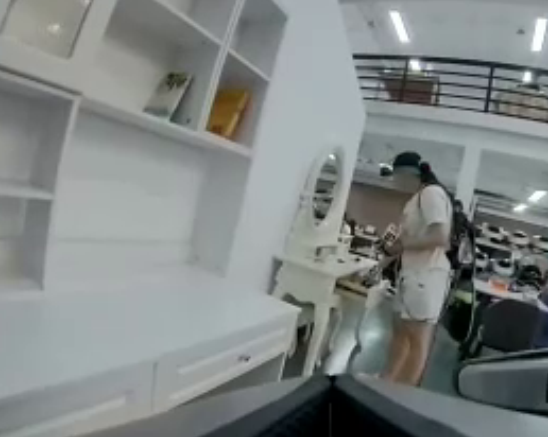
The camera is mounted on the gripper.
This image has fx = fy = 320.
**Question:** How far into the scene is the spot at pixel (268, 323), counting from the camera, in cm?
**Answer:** 99 cm

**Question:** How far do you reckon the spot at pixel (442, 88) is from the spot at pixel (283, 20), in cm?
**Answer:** 409 cm

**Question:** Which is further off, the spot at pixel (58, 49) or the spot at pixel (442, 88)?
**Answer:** The spot at pixel (442, 88)

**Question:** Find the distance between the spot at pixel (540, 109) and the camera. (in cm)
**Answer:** 339 cm

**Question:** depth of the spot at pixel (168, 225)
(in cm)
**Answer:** 135 cm

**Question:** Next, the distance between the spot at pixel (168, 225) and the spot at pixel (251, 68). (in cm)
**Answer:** 72 cm

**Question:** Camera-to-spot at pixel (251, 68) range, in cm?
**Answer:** 119 cm

